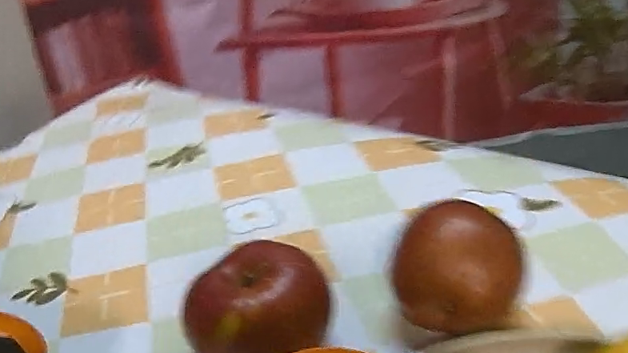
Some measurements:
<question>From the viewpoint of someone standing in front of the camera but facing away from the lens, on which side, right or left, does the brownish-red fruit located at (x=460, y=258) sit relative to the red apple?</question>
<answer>right</answer>
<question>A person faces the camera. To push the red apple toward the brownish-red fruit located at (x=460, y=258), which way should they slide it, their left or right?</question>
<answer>left</answer>
